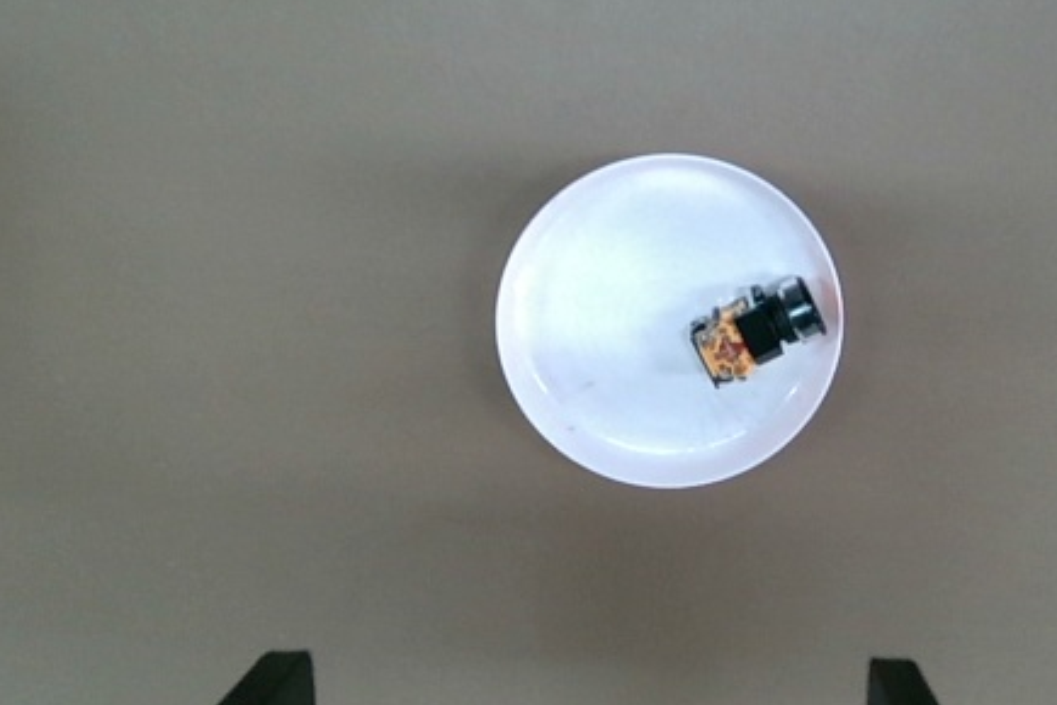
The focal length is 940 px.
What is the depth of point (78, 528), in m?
0.546
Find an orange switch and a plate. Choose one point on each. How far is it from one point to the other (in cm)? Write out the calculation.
Orange switch: pixel (752, 334), depth ≈ 48.5 cm
Plate: pixel (611, 339), depth ≈ 51.4 cm
Gap across the image ≈ 7.4 cm
Depth gap = 51.4 − 48.5 = 2.9 cm
Total distance = √(gap across the image² + depth gap²) = √(7.4² + 2.9²) = 7.9 cm
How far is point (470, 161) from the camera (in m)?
0.492
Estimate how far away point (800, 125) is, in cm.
48.7
